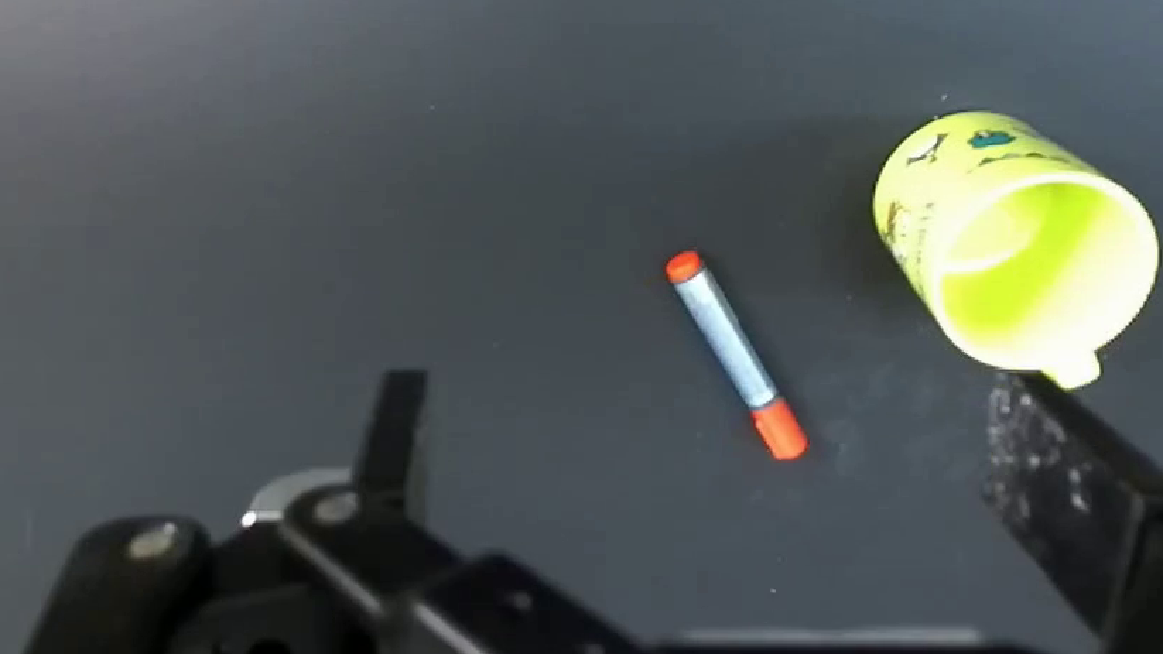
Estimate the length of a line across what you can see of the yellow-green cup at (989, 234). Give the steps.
True size ~ 12.1 cm
Edge pixels: (885, 167), (1128, 324)
Apparent size = sqrt((1128 - 885)**2 + (324 - 167)**2) = 289 px
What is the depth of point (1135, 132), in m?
0.485
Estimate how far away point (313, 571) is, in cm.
10.8
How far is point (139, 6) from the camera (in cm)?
48.2
